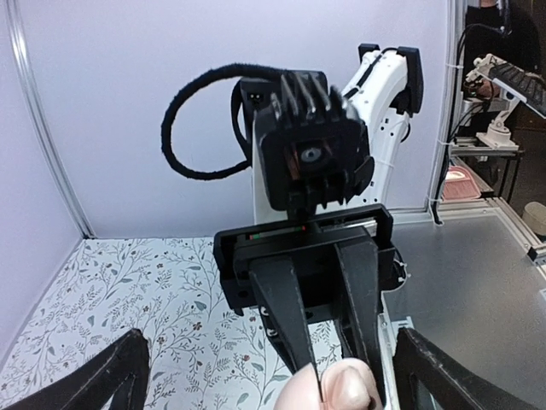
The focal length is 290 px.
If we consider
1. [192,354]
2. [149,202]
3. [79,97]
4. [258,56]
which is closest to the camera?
[192,354]

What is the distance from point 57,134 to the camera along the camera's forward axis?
64.1 cm

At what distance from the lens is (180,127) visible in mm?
625

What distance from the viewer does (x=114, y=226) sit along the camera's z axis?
79.6 centimetres

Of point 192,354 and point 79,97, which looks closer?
point 192,354

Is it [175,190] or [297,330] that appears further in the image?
[175,190]

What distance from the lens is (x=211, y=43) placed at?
0.529m

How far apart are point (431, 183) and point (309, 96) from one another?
0.697 m

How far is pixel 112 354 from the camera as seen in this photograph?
7.1 centimetres

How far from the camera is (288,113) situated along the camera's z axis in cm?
8.7

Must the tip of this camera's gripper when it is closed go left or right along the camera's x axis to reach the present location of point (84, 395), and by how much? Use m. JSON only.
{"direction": "left", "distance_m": 0.048}

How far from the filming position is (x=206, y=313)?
20.40 inches

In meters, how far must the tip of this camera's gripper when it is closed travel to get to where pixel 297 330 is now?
0.022

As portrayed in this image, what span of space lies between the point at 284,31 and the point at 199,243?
521 millimetres

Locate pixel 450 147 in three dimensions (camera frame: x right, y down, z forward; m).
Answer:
(0.424, -0.126, 0.587)

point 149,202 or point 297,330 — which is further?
point 149,202

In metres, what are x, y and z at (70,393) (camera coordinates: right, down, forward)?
(-0.050, 0.048, 0.050)

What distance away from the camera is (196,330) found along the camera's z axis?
1.602 feet

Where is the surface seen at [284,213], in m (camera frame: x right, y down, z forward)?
(0.008, 0.007, 0.157)

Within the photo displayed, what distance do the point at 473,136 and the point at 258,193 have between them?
4.265ft

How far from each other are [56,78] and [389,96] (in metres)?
0.753

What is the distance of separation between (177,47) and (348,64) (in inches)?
14.12

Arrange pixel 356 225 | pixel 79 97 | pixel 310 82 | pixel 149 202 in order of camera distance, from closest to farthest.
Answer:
pixel 310 82 < pixel 356 225 < pixel 79 97 < pixel 149 202

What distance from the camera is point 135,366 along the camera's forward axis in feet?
0.268

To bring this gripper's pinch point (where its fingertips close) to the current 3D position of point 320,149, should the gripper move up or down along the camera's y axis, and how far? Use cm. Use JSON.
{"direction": "up", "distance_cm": 6.9}

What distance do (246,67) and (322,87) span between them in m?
0.045

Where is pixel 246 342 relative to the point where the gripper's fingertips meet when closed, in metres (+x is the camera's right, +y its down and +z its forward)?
(-0.042, 0.191, 0.367)
